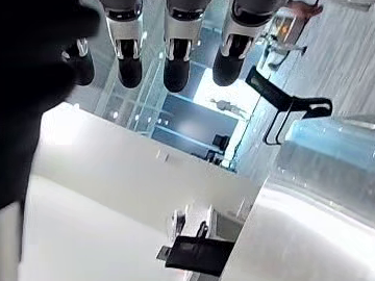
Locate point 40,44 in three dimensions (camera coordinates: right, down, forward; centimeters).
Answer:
(-2.5, -1.6, 5.0)

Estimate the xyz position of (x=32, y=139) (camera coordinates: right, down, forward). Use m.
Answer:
(-0.031, 0.000, 0.058)

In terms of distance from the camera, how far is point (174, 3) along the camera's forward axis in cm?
12.4

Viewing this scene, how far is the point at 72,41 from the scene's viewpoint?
2.24 inches

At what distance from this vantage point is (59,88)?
0.057m

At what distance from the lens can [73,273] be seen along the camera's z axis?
1.538m

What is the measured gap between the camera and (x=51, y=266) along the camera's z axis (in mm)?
1514

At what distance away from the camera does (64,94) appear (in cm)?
5.9

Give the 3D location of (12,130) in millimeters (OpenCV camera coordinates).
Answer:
(-31, -2, 53)

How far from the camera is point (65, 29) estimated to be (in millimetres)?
53

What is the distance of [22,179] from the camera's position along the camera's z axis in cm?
6.0

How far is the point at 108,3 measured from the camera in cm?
11.9
